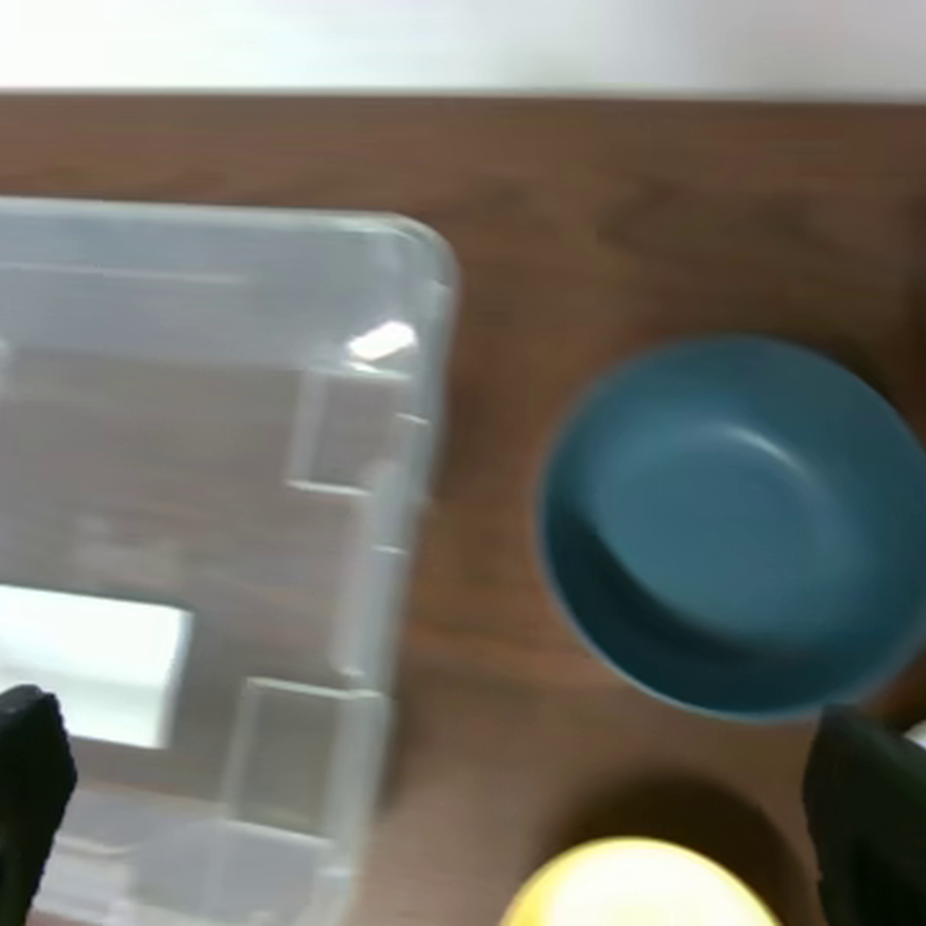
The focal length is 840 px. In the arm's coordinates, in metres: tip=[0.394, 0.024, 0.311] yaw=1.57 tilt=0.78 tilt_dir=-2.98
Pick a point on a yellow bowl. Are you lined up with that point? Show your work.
Yellow bowl: pixel (623, 883)
Spot straight below the gripper: (534, 760)
Gap right in the image: about 0.037 m
Gap up in the image: about -0.050 m
Image right, in the arm's axes = (cos(yaw), sin(yaw)) = (cos(1.57), sin(1.57)) = (0.001, 1.000)
Image up, in the arm's axes = (-sin(yaw), cos(yaw)) = (-1.000, 0.001)
Move = gap right * image right + gap up * image up = 0.037 * (0.001, 1.000) + (-0.050) * (-1.000, 0.001) = (0.050, 0.037) m
Target = tip + move = (0.394, 0.024) + (0.050, 0.037) = (0.444, 0.061) m
Distance to move = sqrt(0.050^2 + 0.037^2) = 0.062 m
Lined up (within 0.02 m)? 0.062 >= 0.02, so no
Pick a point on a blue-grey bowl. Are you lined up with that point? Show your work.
Blue-grey bowl: pixel (744, 526)
Spot straight below the gripper: (534, 760)
Gap right in the image: about 0.107 m
Gap up in the image: about 0.110 m
Image right, in the arm's axes = (cos(yaw), sin(yaw)) = (cos(1.57), sin(1.57)) = (0.001, 1.000)
Image up, in the arm's axes = (-sin(yaw), cos(yaw)) = (-1.000, 0.001)
Move = gap right * image right + gap up * image up = 0.107 * (0.001, 1.000) + 0.110 * (-1.000, 0.001) = (-0.110, 0.107) m
Target = tip + move = (0.394, 0.024) + (-0.110, 0.107) = (0.284, 0.131) m
Distance to move = sqrt((-0.110)^2 + 0.107^2) = 0.153 m
Lined up (within 0.02 m)? 0.153 >= 0.02, so no
